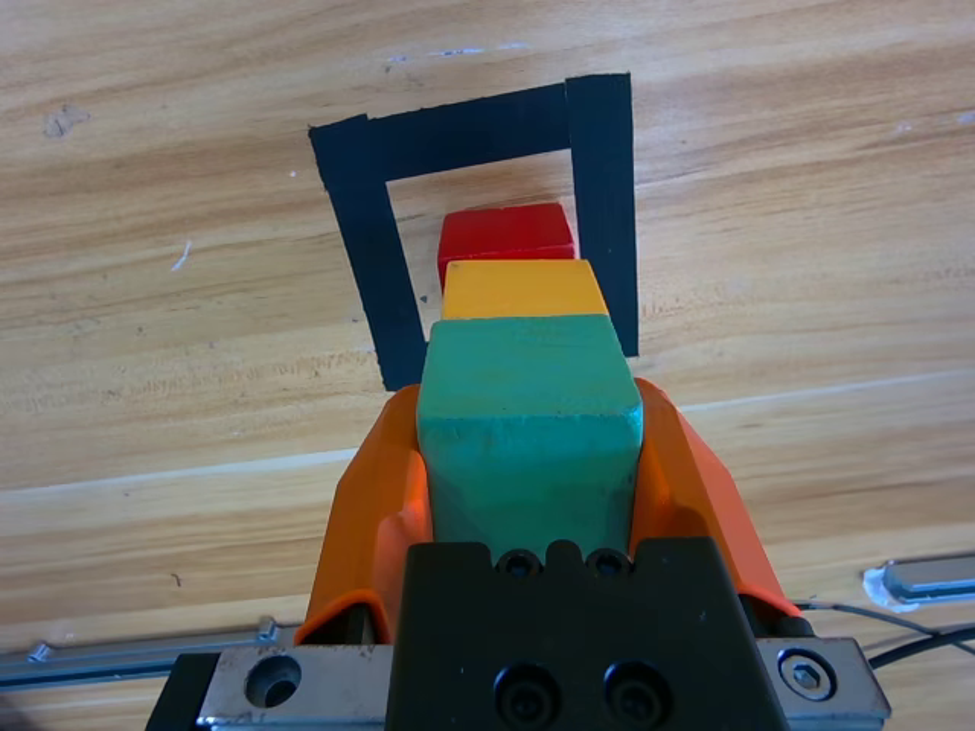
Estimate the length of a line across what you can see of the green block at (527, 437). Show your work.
Real size ≈ 4.1 cm
Edges: (420, 442), (642, 433)
Size in pixels = √((642 - 420)² + (442 - 433)²) = 222 px
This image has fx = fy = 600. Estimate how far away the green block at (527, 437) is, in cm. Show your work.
Depth = focal length · real size / size in pixels = 600 · 4.1 / 222 = 11.1 cm
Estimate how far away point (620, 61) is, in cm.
18.0
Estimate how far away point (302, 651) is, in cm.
7.7
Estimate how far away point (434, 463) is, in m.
0.112
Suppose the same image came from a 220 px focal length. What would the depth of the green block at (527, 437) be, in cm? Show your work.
Depth = focal length · real size / size in pixels = 220 · 4.1 / 222 = 4.1 cm
